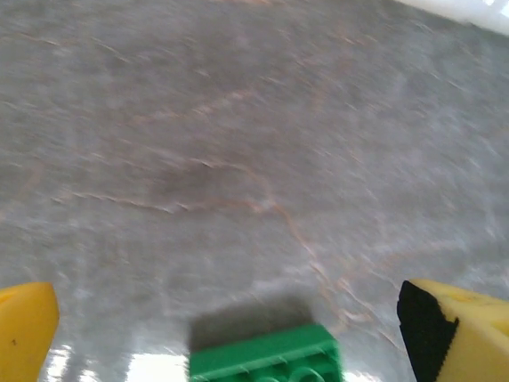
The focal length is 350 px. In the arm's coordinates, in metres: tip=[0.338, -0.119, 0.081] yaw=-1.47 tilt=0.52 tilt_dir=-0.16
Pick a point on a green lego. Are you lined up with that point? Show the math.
Green lego: pixel (302, 354)
Where the gripper would land: (204, 251)
Error right in the image ≈ 0.039 m
Error up in the image ≈ -0.041 m
Image right, in the arm's axes = (cos(yaw), sin(yaw)) = (cos(-1.47), sin(-1.47)) = (0.101, -0.995)
Image up, in the arm's axes = (-sin(yaw), cos(yaw)) = (0.995, 0.101)
Move = error right × image right + error up × image up = 0.039 × (0.101, -0.995) + (-0.041) × (0.995, 0.101) = (-0.037, -0.043) m
New position = tip + move = (0.338, -0.119) + (-0.037, -0.043) = (0.301, -0.162) m
Length of the move = √((-0.037)² + (-0.043)²) = 0.057 m
Lined up (within 0.02 m)? 0.057 ≥ 0.02, so no
